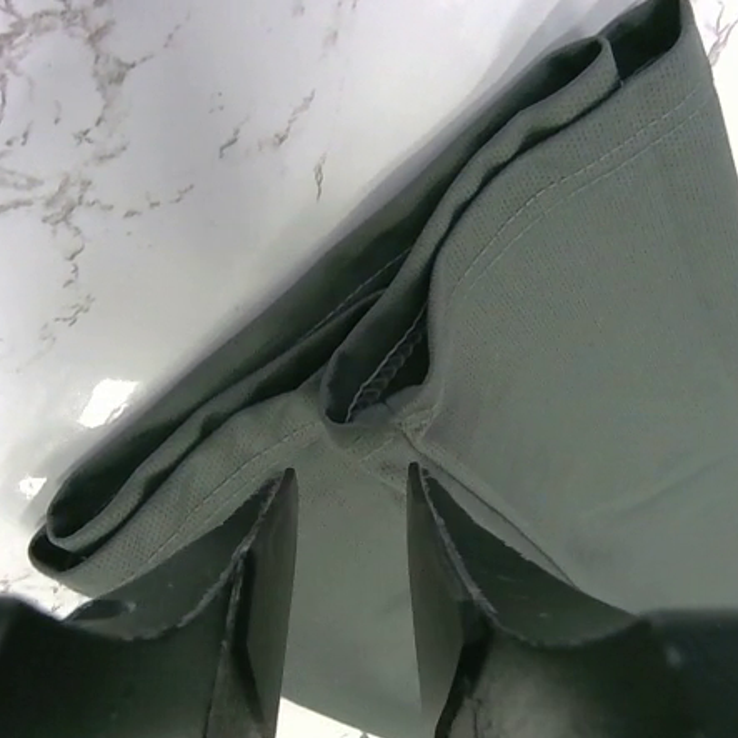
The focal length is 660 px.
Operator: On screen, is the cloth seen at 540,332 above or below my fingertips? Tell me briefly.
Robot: The cloth seen at 540,332 appears above the fingertips in the 2D image.
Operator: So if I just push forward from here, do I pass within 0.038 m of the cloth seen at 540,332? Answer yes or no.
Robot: No.
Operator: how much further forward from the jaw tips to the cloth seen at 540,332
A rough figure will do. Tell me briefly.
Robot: 0.05 m ahead.
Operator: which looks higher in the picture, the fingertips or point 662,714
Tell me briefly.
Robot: In the picture, the fingertips appear higher than point 662,714.
